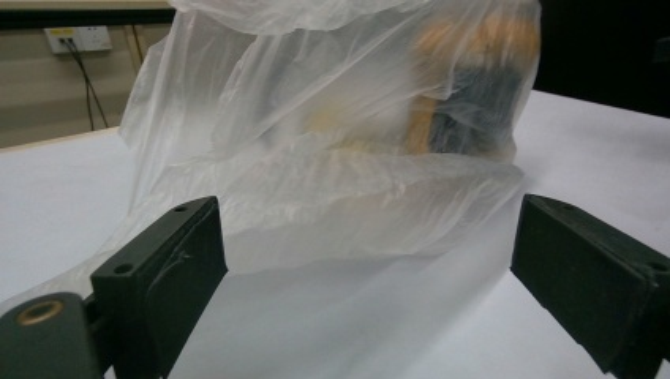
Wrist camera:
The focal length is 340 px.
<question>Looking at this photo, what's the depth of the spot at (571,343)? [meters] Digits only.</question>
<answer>0.188</answer>
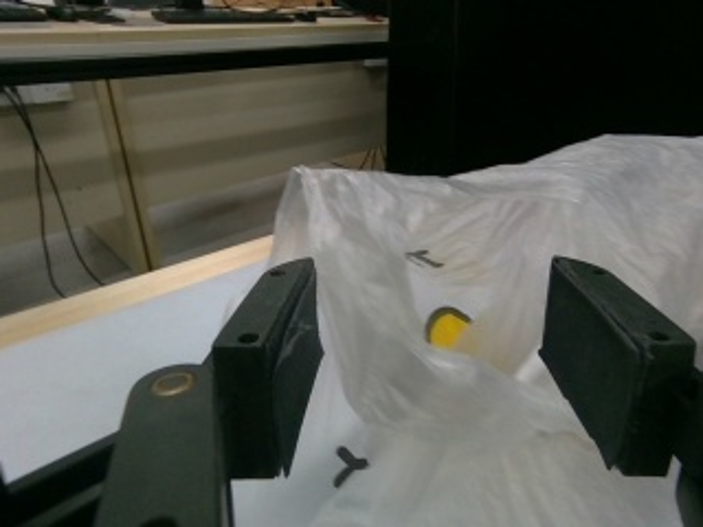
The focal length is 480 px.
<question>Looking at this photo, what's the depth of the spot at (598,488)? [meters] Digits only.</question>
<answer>0.261</answer>
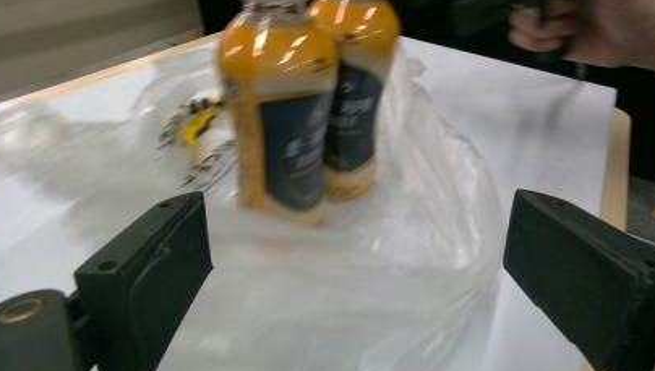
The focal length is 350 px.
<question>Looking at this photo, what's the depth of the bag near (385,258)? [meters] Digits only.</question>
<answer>0.243</answer>
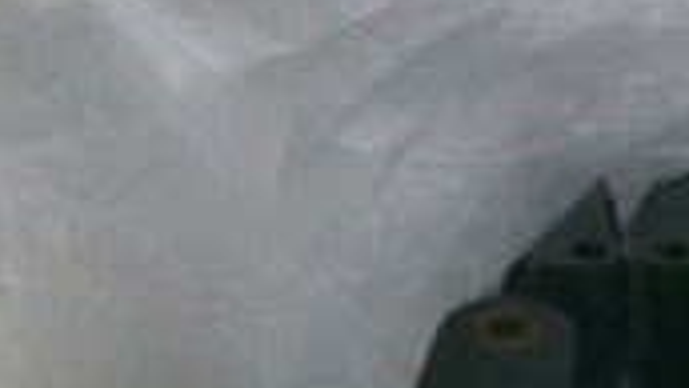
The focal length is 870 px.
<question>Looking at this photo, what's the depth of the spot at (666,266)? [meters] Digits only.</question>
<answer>0.076</answer>
